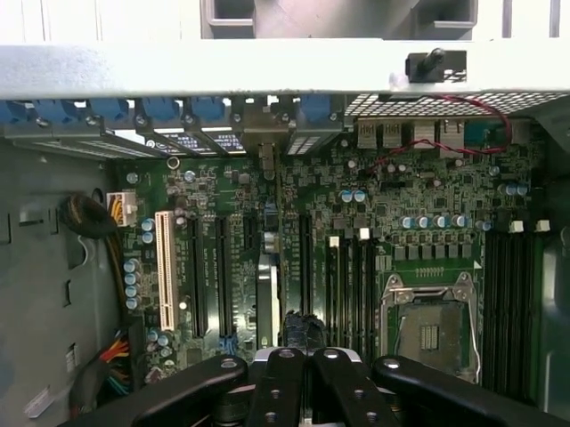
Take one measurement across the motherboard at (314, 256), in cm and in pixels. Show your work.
Real size ≈ 27.2 cm
Edges: (125, 257), (485, 256)
Size in the image = √((485 − 125)² + (257 − 256)²) = 360 px
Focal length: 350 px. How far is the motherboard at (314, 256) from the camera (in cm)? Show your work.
Distance from the camera = focal length × real size ÷ size in the image = 350 × 27.2 ÷ 360 = 26.4 cm
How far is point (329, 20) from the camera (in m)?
0.266
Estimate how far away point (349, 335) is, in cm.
26.7
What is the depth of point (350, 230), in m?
0.245
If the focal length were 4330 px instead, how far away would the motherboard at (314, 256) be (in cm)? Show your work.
Distance from the camera = focal length × real size ÷ size in the image = 4330 × 27.2 ÷ 360 = 327.2 cm
